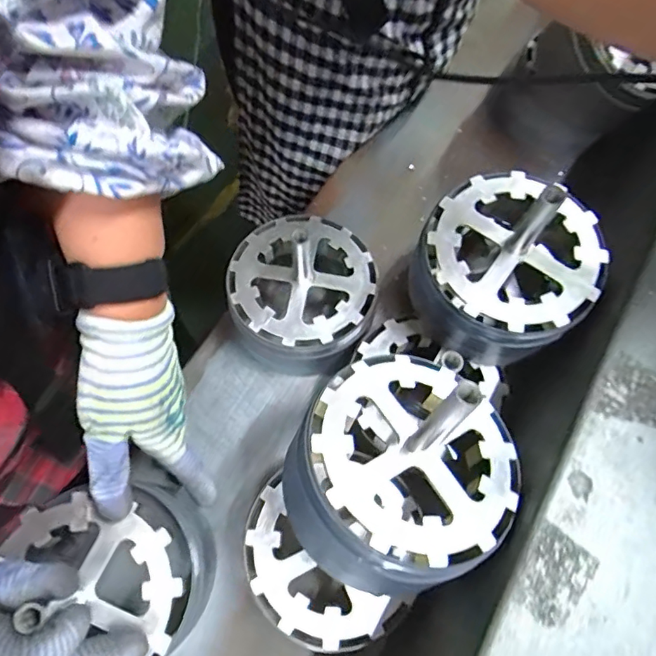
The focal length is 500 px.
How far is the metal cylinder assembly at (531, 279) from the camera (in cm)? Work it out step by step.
Edges: (408, 267), (609, 267)
True span ≈ 14.4 cm
Span in pixels = 609 - 408 = 201 px
Depth = focal length * true span / span in pixels = 500 * 14.4 / 201 = 35.8 cm
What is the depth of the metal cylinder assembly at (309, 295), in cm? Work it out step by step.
Edges: (302, 215), (302, 376)
True span ≈ 14.7 cm
Span in pixels = 376 - 215 = 161 px
Depth = focal length * true span / span in pixels = 500 * 14.7 / 161 = 45.7 cm
